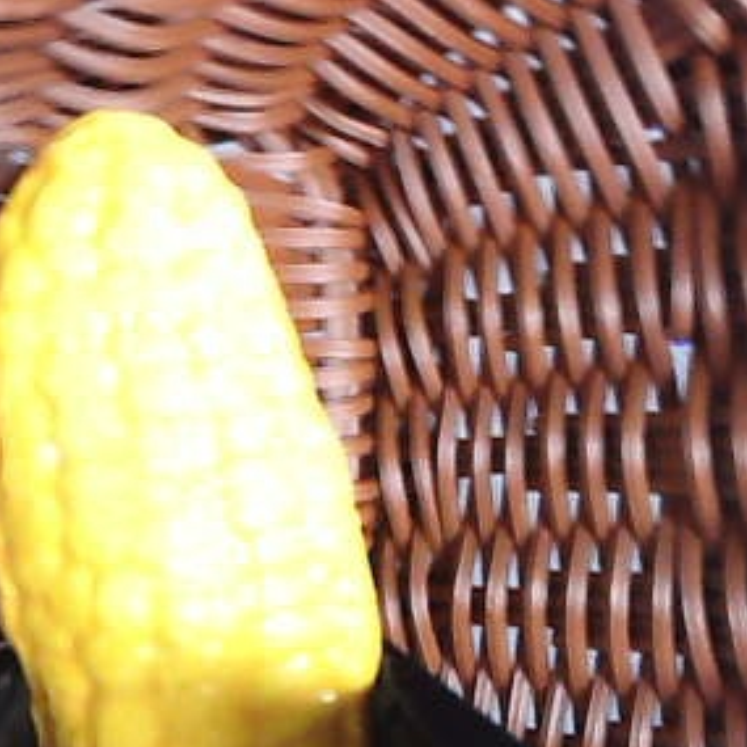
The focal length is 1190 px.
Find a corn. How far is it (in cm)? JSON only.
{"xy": [169, 517], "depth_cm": 11.6}
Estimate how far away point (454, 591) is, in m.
0.184
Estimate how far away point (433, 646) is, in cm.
18.7
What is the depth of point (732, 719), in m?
0.156
